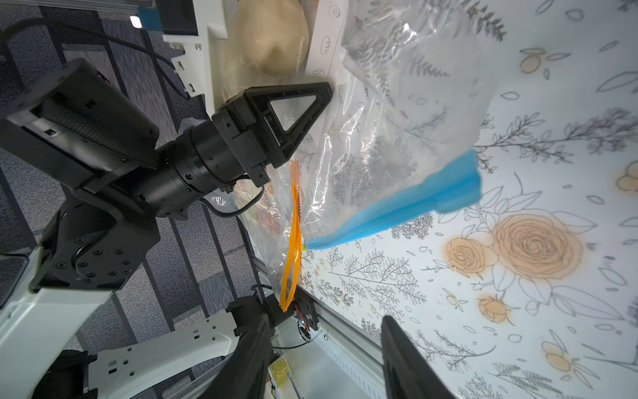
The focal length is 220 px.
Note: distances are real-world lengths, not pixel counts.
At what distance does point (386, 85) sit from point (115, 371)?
0.471 m

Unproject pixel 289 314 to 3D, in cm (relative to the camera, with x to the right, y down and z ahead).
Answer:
(-7.2, 23.7, 49.8)

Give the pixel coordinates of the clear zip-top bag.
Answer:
[397,138]

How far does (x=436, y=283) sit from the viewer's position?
0.632 feet

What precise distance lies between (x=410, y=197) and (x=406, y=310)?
11.7 cm

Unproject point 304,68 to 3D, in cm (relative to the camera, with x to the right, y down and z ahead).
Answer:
(-1.9, -13.4, 24.3)

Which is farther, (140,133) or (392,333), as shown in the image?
(140,133)

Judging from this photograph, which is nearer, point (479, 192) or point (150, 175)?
point (479, 192)

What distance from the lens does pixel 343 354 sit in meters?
0.390

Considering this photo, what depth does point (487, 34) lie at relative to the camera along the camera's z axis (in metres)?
0.120

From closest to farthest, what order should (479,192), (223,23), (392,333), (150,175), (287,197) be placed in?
(392,333) < (479,192) < (223,23) < (150,175) < (287,197)

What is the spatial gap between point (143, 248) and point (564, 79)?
304 mm

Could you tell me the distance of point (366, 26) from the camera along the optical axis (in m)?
0.177

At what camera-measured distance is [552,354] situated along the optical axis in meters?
0.138

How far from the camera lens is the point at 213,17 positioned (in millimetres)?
162

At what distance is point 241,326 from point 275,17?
1.489 ft

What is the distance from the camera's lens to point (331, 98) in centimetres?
22.6

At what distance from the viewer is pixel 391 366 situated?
0.079m
